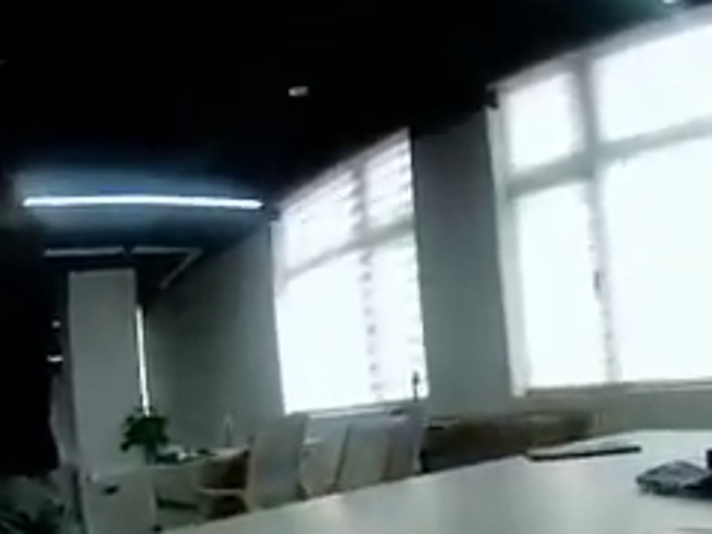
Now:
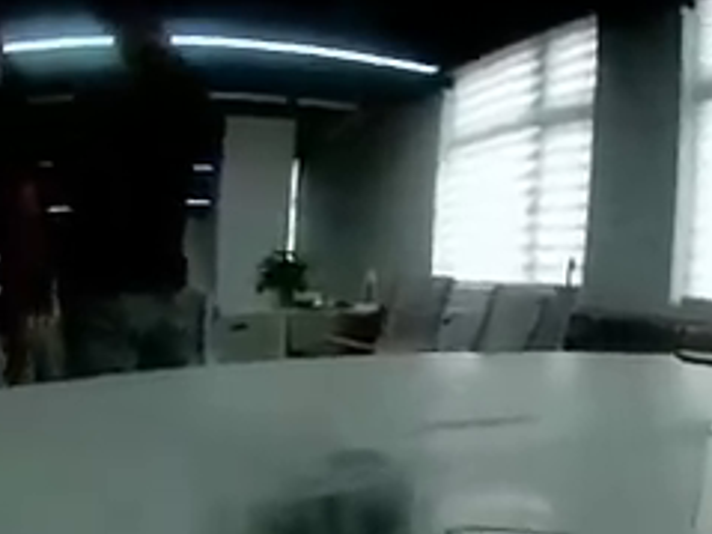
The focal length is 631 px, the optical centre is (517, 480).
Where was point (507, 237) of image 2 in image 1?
[351, 360]
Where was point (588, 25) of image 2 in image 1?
[400, 140]
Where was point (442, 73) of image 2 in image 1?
[268, 206]
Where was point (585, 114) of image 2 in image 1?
[407, 228]
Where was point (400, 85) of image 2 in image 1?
[229, 223]
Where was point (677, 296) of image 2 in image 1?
[519, 390]
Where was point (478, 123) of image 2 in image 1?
[307, 252]
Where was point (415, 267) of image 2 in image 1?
[268, 404]
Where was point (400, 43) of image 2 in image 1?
[226, 181]
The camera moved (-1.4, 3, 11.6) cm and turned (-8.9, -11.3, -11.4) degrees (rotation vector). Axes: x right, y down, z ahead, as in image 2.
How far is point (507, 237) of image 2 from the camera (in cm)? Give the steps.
Same point in image 1: (351, 360)
Lens distortion: too large to triangulate
Depth by eye: about 412.4 cm
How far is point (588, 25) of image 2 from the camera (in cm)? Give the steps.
Same point in image 1: (400, 140)
Lens distortion: too large to triangulate
Depth by eye: about 320.9 cm
